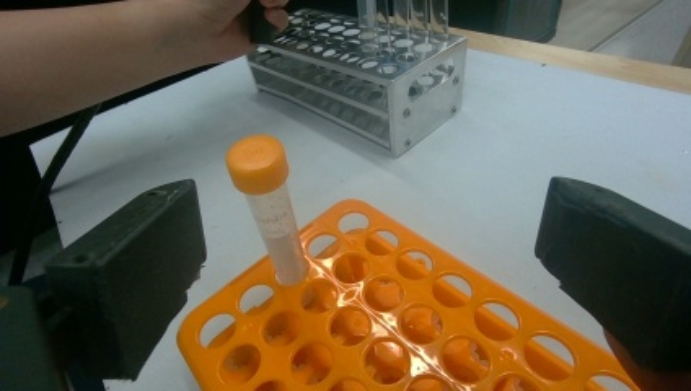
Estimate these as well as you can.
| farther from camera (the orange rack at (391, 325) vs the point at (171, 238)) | the orange rack at (391, 325) |
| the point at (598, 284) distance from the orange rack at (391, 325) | 10 cm |
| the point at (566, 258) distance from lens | 8 cm |
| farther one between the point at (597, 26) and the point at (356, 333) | the point at (597, 26) |
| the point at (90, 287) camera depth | 6 cm |
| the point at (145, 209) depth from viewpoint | 7 cm |
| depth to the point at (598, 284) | 7 cm |
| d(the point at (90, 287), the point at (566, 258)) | 10 cm |
